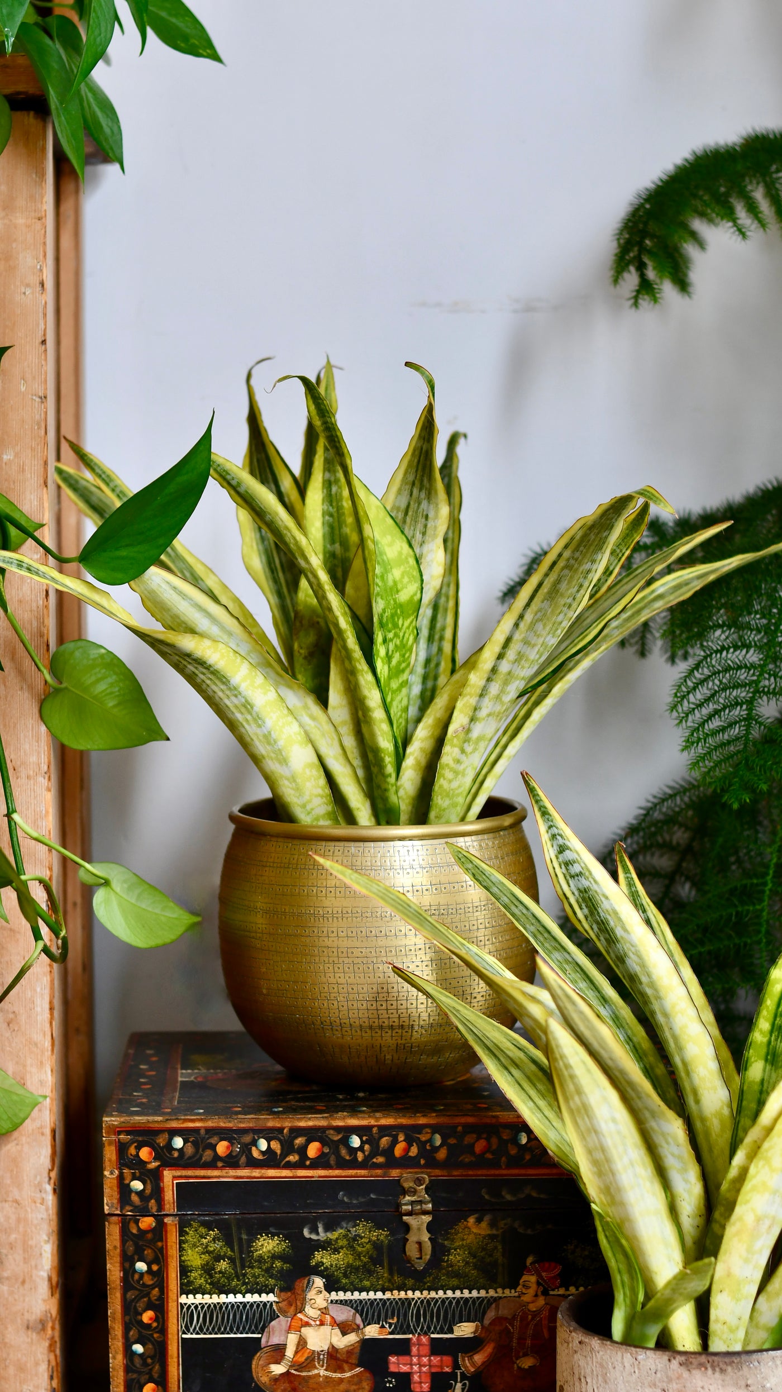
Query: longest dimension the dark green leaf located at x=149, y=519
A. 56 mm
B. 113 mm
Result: B.
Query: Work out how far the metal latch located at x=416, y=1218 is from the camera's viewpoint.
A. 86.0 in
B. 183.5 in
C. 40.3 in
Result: C.
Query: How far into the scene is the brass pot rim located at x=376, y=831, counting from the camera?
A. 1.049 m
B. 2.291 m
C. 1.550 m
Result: A.
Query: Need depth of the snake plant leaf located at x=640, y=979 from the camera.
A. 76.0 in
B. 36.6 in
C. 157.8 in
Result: B.
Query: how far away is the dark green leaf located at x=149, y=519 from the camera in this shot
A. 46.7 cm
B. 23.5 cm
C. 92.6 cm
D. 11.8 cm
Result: C.
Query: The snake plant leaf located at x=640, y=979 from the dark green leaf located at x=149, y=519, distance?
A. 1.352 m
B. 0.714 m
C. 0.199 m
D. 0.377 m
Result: D.
